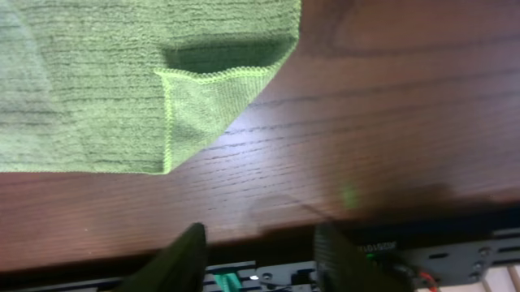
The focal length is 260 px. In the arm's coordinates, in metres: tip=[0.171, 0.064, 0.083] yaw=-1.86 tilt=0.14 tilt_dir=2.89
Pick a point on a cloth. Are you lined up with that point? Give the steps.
Cloth: at (134, 74)
Spot straight below the gripper: (257, 118)
Gap right in the image: about -0.076 m
Gap up in the image: about 0.031 m
Image right, in the arm's axes = (cos(yaw), sin(yaw)) = (cos(-1.86), sin(-1.86)) = (-0.285, -0.958)
Image up, in the arm's axes = (-sin(yaw), cos(yaw)) = (0.958, -0.285)
Move = gap right * image right + gap up * image up = -0.076 * (-0.285, -0.958) + 0.031 * (0.958, -0.285) = (0.051, 0.064) m
Goal = tip + move = (0.171, 0.064) + (0.051, 0.064) = (0.222, 0.128) m
Length of the move = sqrt(0.051^2 + 0.064^2) = 0.082 m
Lined up (within 0.02 m)? 0.082 >= 0.02, so no
